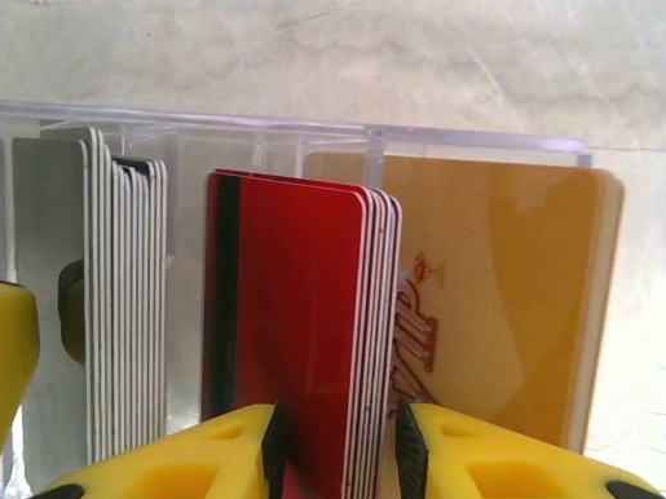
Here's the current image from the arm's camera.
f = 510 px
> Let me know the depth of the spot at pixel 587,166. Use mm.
149mm
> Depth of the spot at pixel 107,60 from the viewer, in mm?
124mm
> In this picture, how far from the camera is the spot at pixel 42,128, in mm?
125mm
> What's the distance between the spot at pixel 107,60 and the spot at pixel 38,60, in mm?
16mm
